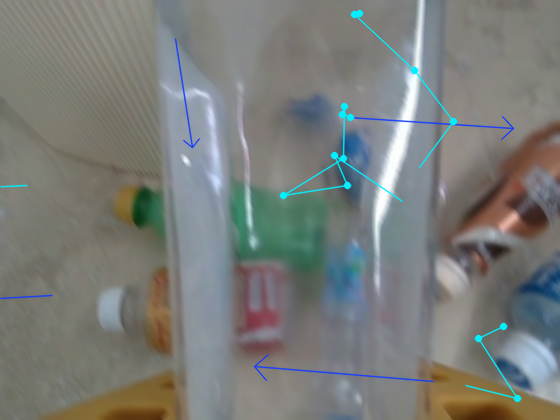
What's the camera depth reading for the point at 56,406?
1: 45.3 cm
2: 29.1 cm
2: 29.1 cm
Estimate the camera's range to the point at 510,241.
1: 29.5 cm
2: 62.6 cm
1: 29.5 cm
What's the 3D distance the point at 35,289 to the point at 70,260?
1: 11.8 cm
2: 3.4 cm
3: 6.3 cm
2: 3.4 cm
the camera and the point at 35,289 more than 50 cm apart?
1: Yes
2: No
2: No
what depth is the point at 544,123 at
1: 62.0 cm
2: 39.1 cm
2: 39.1 cm
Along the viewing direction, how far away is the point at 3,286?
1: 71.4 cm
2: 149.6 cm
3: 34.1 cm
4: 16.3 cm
3: 34.1 cm
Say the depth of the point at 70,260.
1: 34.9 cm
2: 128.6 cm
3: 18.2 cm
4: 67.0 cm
1: 34.9 cm
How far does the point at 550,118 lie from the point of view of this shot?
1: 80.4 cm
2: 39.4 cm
2: 39.4 cm
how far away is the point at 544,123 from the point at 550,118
1.1 cm.
